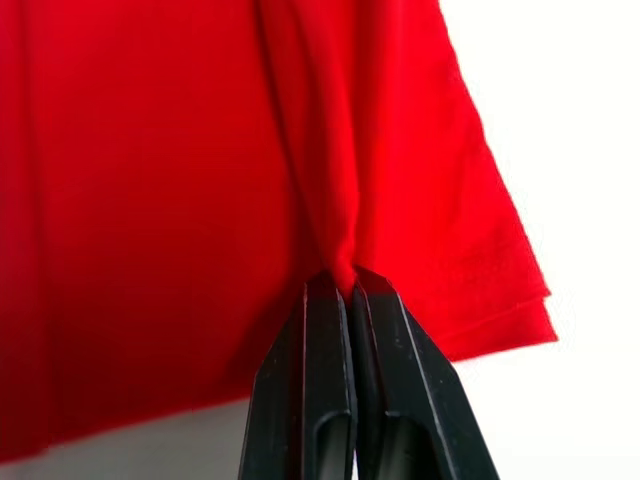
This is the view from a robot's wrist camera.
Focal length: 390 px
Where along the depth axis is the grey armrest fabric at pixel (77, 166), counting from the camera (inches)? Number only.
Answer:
no grey armrest fabric in view
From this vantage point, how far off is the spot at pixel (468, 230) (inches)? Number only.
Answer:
4.1
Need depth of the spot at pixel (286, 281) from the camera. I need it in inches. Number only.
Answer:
3.8
